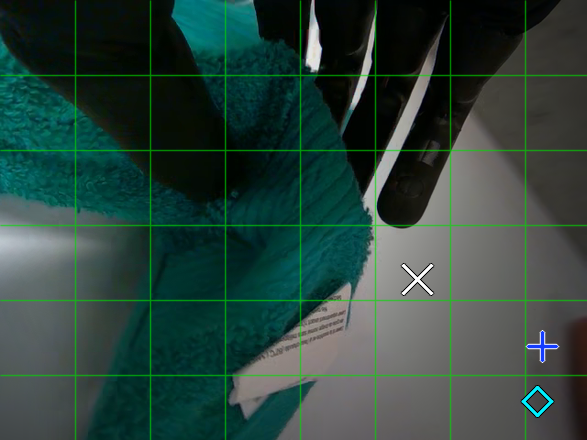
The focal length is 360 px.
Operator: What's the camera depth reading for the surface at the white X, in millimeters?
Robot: 264
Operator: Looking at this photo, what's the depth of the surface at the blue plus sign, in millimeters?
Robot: 327
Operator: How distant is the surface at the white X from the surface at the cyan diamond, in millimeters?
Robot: 137
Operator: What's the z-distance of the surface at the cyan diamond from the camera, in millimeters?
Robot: 275
